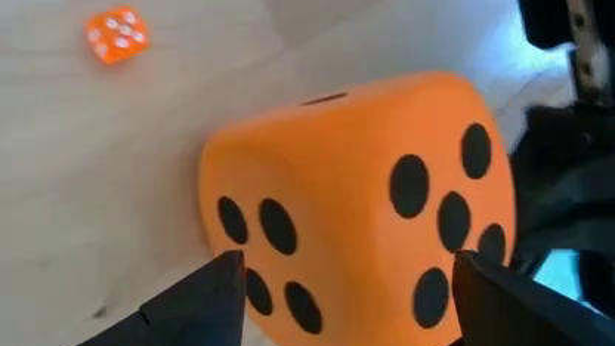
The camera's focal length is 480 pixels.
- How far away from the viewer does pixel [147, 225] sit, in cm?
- approx. 16.9 centimeters
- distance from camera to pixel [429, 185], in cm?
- approx. 14.0 centimeters
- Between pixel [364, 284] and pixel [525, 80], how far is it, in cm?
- approx. 28.5 centimeters
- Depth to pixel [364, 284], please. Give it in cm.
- approx. 13.1 centimeters
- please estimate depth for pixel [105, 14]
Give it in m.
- approx. 0.156 meters
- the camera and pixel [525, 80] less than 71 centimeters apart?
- yes
